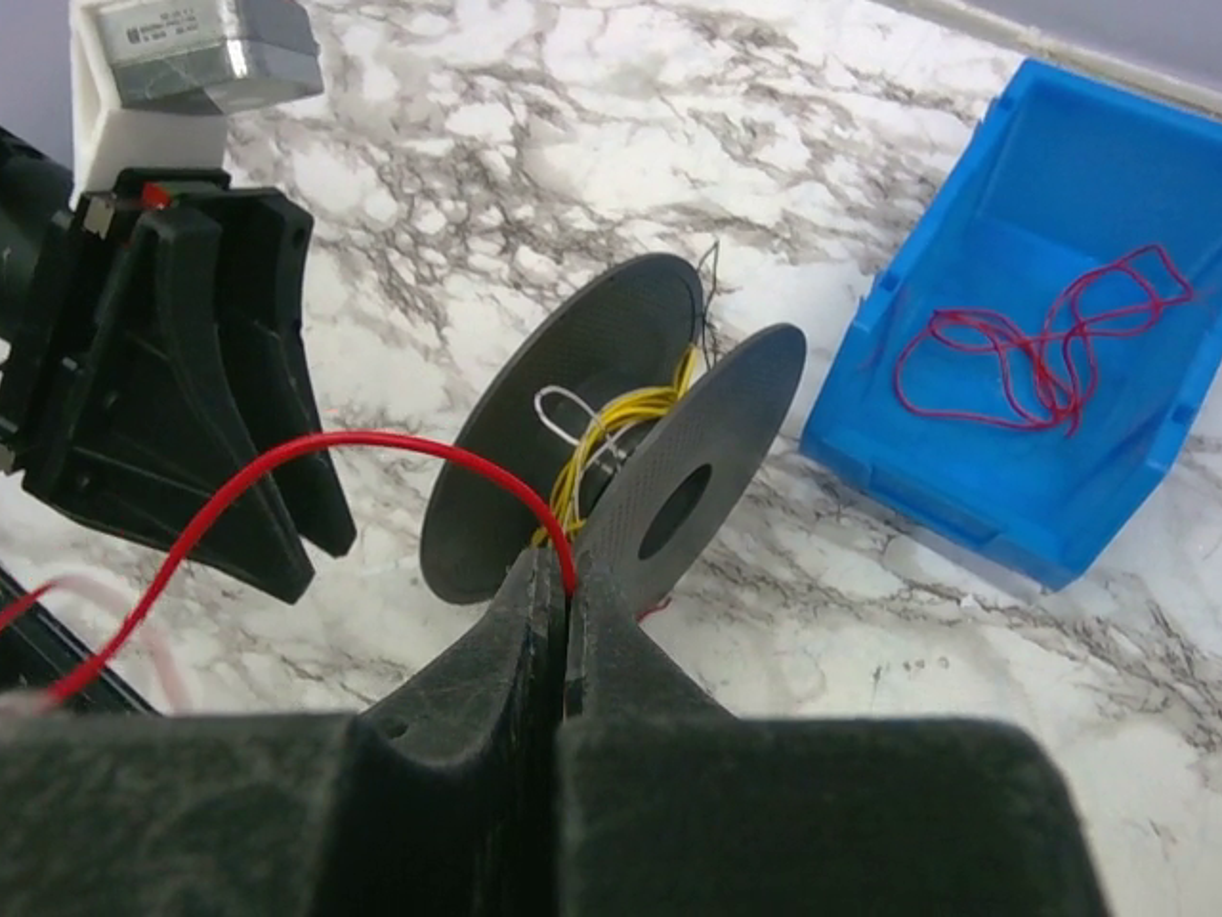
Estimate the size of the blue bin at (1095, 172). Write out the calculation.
Physical size ≈ 25.2 cm
Opposite edges: (944, 535), (1154, 101)
Size in the image = √((1154 - 944)² + (535 - 101)²) = 482 px
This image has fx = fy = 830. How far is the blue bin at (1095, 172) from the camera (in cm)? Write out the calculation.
Distance from the camera = focal length · physical size / size in the image = 830 · 25.2 / 482 = 43.4 cm
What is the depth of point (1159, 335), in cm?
46.4
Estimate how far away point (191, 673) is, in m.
0.488
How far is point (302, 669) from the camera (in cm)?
48.0
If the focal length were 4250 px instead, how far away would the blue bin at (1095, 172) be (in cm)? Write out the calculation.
Distance from the camera = focal length · physical size / size in the image = 4250 · 25.2 / 482 = 222.2 cm
